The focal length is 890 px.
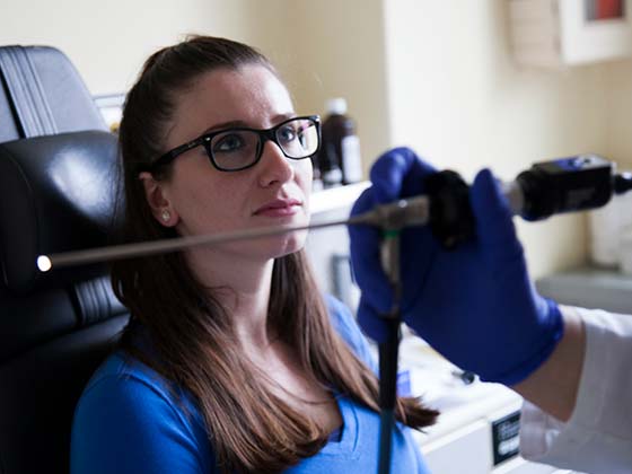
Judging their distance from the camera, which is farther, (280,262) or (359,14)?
(359,14)

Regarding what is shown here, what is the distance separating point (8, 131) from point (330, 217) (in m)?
0.96

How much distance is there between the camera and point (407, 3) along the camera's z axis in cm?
224

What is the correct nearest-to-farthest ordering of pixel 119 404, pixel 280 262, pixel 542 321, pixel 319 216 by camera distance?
pixel 542 321, pixel 119 404, pixel 280 262, pixel 319 216

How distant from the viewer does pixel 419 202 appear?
2.52ft

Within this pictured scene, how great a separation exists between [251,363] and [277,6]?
4.02 ft

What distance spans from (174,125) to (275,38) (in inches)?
41.7

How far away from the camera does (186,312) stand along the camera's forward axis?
4.35ft

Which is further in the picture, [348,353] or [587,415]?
[348,353]

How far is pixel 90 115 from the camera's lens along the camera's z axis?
57.0 inches

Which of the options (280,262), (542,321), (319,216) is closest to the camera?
(542,321)

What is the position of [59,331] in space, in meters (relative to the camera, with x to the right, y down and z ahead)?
(-0.39, 0.14, 1.33)

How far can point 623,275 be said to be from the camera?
2572 mm

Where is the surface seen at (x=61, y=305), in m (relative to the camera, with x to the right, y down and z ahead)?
(-0.38, 0.10, 1.34)

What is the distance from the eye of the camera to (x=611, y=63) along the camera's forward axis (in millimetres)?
2718

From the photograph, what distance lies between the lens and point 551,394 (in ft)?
3.19

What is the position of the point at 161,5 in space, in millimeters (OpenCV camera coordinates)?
(-355, -534, 2043)

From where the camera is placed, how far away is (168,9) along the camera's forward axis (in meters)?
2.06

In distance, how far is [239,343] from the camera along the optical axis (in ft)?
4.61

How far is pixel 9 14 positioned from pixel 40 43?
0.27 ft

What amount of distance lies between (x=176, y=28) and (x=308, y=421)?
1104 millimetres

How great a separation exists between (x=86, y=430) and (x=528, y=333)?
1.93 feet

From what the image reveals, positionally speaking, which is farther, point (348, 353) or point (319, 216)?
point (319, 216)
